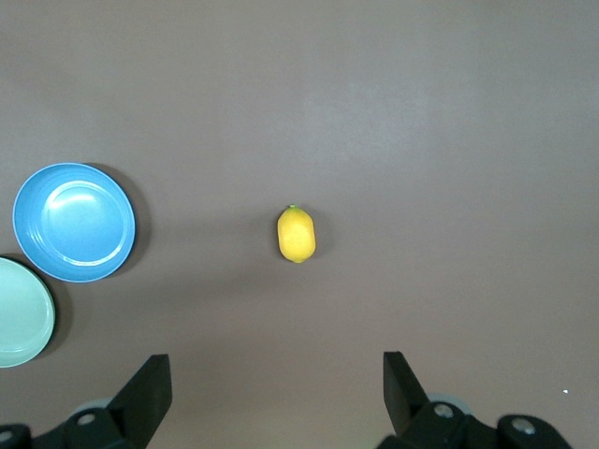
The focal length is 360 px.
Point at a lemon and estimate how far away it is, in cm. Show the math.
Position in the image: (294, 226)
Edge pixels: (293, 205), (299, 261)
Size in the image = sqrt((299 - 293)**2 + (261 - 205)**2) = 56 px
Actual size ~ 8.9 cm
Depth = focal length * actual size / size in the image = 360 * 8.9 / 56 = 57.2 cm
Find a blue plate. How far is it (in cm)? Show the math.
Position in the image: (73, 222)
Edge pixels: (13, 222), (134, 222)
Size in the image = 134 - 13 = 121 px
Actual size ~ 19.2 cm
Depth = focal length * actual size / size in the image = 360 * 19.2 / 121 = 57.1 cm
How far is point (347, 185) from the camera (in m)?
0.60
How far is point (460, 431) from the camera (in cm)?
9.6
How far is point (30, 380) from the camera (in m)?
0.66
